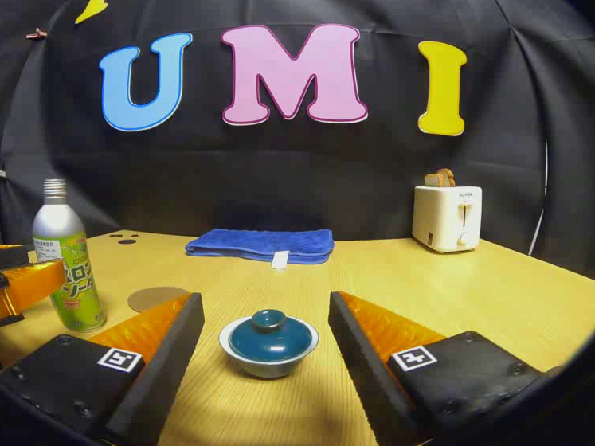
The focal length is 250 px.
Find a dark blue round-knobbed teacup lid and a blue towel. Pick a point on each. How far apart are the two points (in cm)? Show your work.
Dark blue round-knobbed teacup lid: at (269, 338), depth ≈ 15.4 cm
Blue towel: at (252, 245), depth ≈ 61.3 cm
Gap in the image plane ≈ 5.4 cm
Depth gap = 61.3 − 15.4 = 45.9 cm
Total distance = √(gap in the image plane² + depth gap²) = √(5.4² + 45.9²) = 46.2 cm
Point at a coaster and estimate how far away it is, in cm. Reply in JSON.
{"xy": [146, 299], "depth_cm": 31.0}
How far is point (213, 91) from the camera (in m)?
0.623
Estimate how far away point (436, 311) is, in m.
0.247
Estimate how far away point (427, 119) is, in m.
0.575
